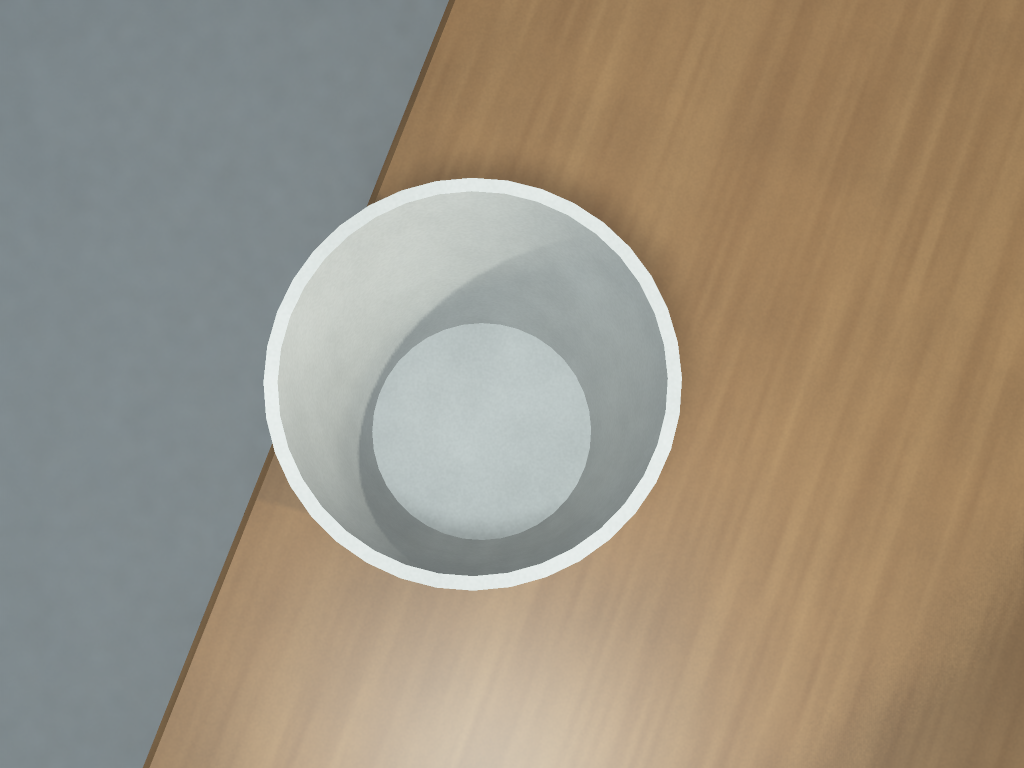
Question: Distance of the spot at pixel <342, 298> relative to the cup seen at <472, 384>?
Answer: Close to 0.064 m.

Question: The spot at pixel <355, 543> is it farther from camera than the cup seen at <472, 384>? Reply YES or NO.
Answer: NO

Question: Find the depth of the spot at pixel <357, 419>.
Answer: Somewhere near 0.429 m.

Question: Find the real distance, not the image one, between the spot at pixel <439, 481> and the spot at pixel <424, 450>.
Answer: Best guess: 0.009 m.

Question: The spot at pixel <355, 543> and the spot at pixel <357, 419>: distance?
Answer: The distance is about 0.073 m.

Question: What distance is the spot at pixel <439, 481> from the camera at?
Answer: 0.441 m or so.

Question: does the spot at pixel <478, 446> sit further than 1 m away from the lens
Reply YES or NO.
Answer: NO

